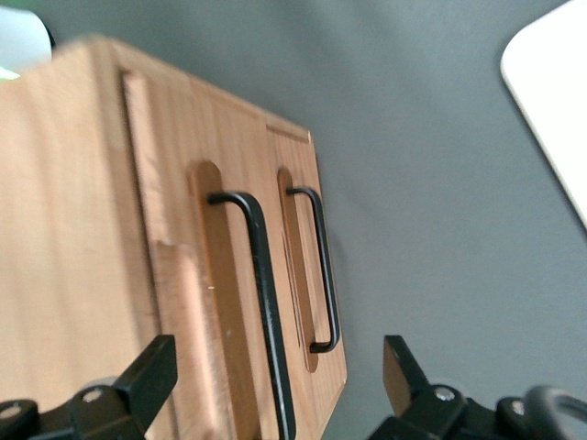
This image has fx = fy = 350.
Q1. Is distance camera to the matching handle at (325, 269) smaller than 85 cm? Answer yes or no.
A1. Yes

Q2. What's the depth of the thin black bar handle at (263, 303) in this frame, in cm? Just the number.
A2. 21.2

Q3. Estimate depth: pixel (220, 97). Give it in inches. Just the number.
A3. 9.9

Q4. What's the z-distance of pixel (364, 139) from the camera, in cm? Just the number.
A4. 44.9

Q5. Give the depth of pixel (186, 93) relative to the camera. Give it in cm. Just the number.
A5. 21.1

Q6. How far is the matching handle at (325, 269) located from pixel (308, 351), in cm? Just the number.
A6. 8.2

